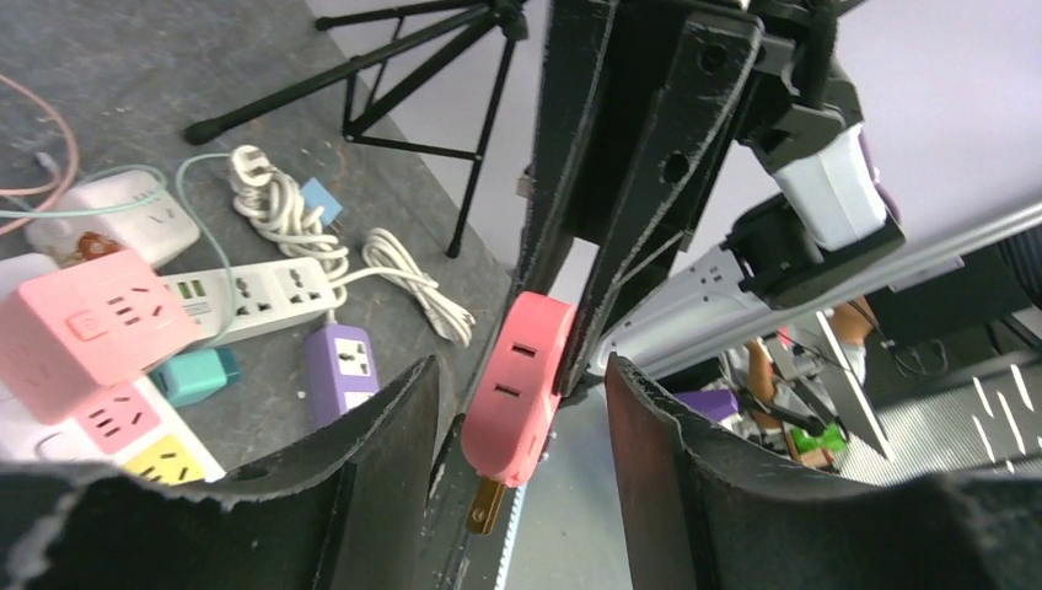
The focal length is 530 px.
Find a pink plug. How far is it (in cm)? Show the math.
Position in the image: (96, 322)
Opposite edges: (54, 273), (118, 386)
Apparent size = sqrt((118 - 54)^2 + (386 - 273)^2) = 130 px
True size ≈ 6.2 cm
Distance from the camera = focal length * true size / apparent size = 530 * 6.2 / 130 = 25.3 cm
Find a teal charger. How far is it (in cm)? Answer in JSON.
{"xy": [197, 374], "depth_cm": 33.6}
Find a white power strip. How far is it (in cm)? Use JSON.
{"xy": [284, 291], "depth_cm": 42.7}
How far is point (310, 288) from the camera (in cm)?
45.0
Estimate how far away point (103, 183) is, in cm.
31.9
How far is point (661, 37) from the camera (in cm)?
16.6
